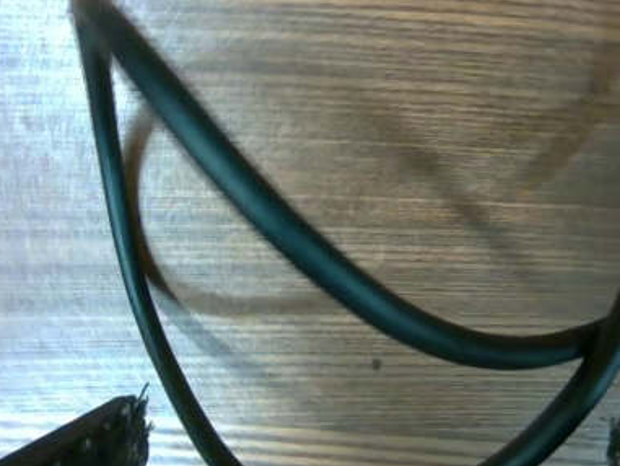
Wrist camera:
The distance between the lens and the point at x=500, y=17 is 13 cm.
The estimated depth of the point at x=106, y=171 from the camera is 15 cm.
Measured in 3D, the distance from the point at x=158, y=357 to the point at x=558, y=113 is 13 cm.
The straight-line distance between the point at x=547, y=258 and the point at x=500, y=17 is 7 cm.
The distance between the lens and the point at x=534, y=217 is 14 cm.
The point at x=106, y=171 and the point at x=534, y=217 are 12 cm apart.
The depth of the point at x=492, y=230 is 14 cm.
